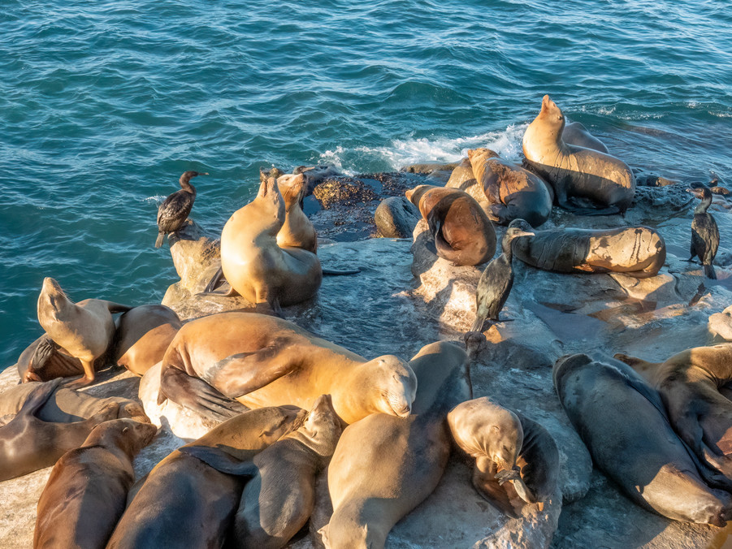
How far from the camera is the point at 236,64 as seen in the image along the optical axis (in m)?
16.8

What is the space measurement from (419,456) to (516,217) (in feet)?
17.5

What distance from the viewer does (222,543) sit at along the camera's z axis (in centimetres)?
354

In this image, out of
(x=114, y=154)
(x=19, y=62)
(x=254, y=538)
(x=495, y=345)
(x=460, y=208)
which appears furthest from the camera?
(x=19, y=62)

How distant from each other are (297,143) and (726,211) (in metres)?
8.15

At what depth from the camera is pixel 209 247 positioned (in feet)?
27.2

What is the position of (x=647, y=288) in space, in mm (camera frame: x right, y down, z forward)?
(3088, 156, 7237)

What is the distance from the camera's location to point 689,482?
4096 mm

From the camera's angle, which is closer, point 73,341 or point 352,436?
point 352,436

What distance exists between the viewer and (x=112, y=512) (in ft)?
12.0

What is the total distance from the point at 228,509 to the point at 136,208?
8.91m

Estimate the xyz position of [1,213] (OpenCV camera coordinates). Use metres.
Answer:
(-6.05, -1.02, 11.04)

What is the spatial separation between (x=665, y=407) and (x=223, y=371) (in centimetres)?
315

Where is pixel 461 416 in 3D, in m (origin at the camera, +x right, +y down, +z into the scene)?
(0.59, 0.87, 4.05)

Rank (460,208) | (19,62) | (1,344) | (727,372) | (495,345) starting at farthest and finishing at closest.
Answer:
(19,62), (1,344), (460,208), (495,345), (727,372)

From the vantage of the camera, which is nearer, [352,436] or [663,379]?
[352,436]

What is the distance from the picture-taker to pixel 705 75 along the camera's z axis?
748 inches

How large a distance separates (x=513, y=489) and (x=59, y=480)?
2638 mm

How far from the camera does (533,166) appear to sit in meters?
10.1

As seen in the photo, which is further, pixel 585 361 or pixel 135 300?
pixel 135 300

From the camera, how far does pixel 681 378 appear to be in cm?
486

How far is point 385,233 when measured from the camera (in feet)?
31.5

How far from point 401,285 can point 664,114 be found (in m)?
12.4
